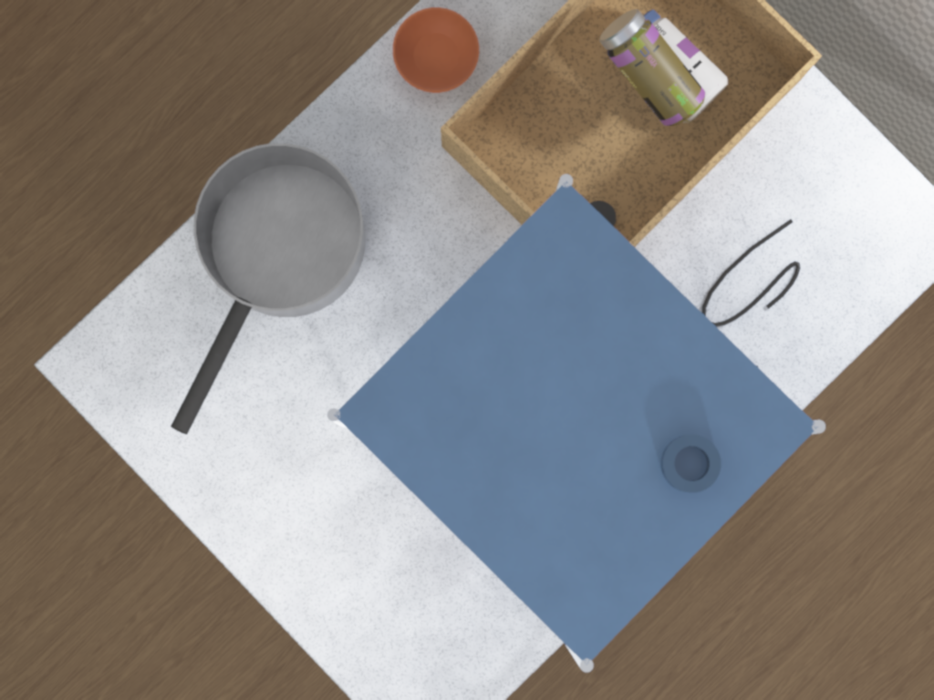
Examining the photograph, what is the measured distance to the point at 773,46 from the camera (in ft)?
7.245

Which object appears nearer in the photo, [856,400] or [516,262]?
[516,262]

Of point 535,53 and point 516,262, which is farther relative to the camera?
point 535,53

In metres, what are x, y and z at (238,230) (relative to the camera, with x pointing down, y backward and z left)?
(-0.149, -2.218, 0.284)

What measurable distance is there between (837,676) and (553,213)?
5.564ft

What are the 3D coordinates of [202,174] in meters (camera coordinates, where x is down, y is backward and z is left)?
(-0.311, -3.161, 0.469)

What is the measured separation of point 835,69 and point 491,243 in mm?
714

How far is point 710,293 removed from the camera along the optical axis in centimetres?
221.3

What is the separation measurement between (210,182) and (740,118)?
66.2 cm

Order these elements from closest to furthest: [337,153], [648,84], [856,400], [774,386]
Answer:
1. [774,386]
2. [648,84]
3. [337,153]
4. [856,400]

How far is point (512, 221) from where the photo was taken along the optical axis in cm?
222.4

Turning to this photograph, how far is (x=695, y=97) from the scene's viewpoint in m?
2.106

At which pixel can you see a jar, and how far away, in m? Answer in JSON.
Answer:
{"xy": [652, 67], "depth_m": 2.083}

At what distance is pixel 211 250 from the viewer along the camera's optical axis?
86.80 inches

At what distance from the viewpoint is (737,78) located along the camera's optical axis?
7.334 feet

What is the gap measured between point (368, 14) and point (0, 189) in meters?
0.721

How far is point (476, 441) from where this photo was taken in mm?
1644

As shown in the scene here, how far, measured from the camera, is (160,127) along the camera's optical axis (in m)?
3.167
